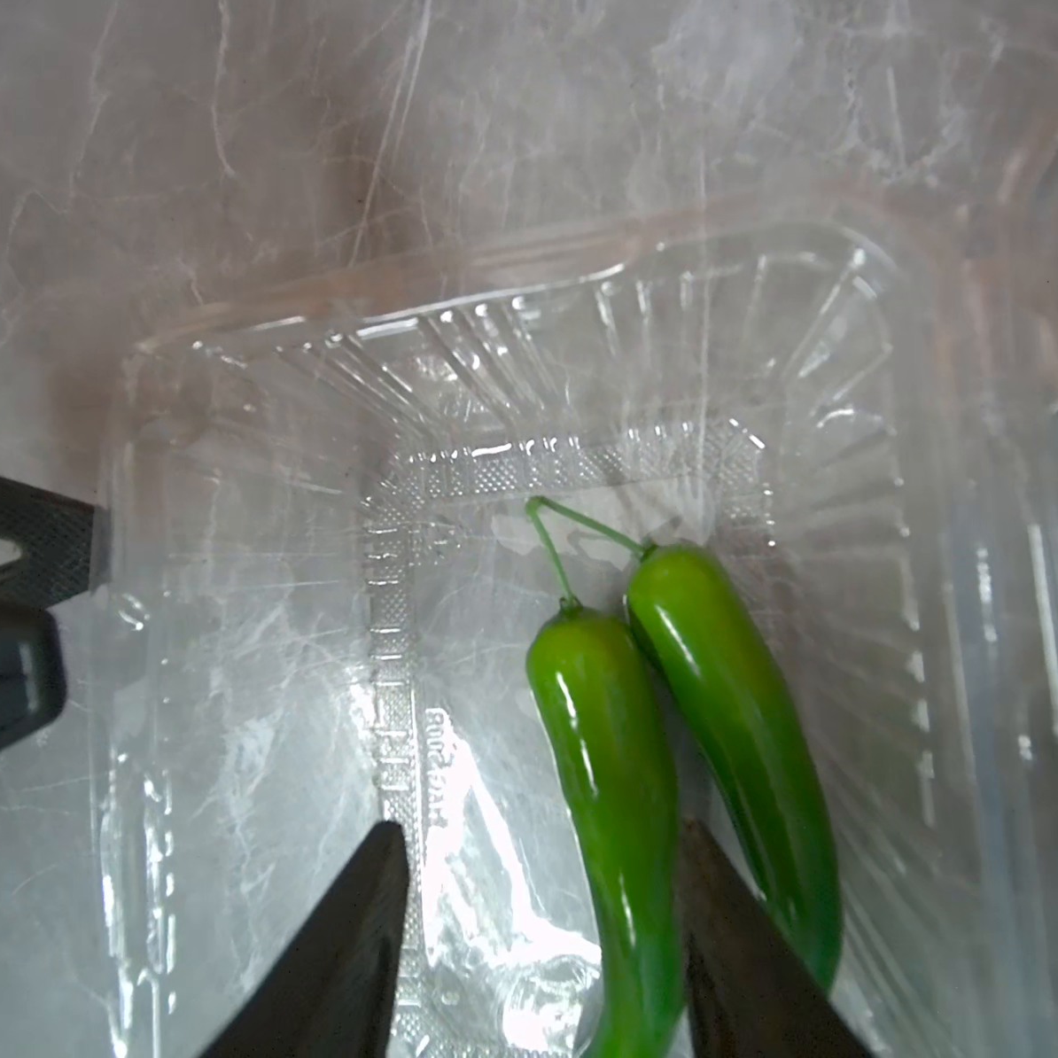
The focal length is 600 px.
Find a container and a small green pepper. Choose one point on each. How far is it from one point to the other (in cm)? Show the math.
Container: pixel (1042, 491), depth ≈ 11.8 cm
Small green pepper: pixel (587, 672), depth ≈ 11.3 cm
Offset across the image ≈ 9.6 cm
Depth offset = 11.8 − 11.3 = 0.5 cm
Distance = √(offset across the image² + depth offset²) = √(9.6² + 0.5²) = 9.6 cm
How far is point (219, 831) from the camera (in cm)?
15.8
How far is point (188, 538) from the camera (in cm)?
16.7
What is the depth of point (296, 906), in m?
0.15
